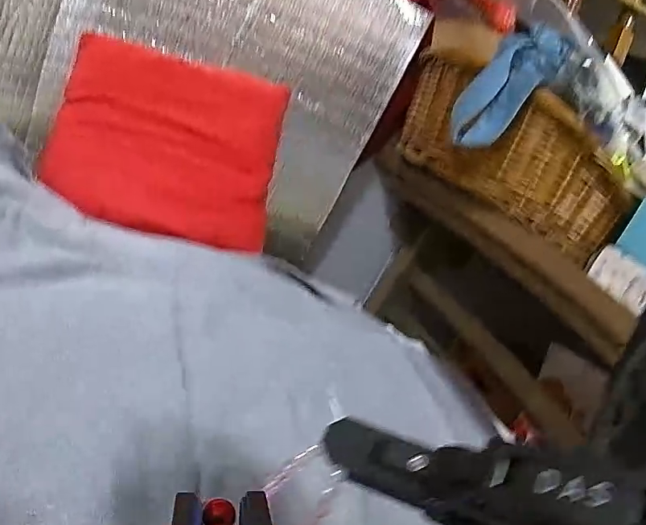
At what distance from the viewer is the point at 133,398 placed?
12.78 inches

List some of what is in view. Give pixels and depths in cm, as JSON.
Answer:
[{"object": "red cushion", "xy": [164, 149], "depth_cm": 76.8}, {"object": "grey cloth", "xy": [19, 375], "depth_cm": 28.6}, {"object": "wicker basket", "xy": [511, 164], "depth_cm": 72.9}]

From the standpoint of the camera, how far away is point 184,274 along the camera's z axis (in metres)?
0.572

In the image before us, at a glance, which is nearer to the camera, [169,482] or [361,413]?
[169,482]

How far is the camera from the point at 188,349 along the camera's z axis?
42.2cm

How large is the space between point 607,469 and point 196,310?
1.456 ft

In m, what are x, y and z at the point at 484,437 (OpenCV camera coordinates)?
(0.215, 0.209, 0.583)

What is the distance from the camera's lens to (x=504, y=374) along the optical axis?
89.8 cm

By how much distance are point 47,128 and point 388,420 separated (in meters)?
0.785

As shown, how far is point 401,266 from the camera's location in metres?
1.205

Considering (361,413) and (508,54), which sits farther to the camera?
(508,54)

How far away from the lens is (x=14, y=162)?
551 mm

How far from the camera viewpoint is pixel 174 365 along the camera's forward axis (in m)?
0.388

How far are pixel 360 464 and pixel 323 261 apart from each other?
102.2 centimetres

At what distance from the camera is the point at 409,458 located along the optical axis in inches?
6.24

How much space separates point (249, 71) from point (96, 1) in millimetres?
322

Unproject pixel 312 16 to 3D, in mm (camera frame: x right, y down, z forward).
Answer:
(5, -495, 906)

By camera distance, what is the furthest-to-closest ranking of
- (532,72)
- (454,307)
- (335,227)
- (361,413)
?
(335,227) → (454,307) → (532,72) → (361,413)
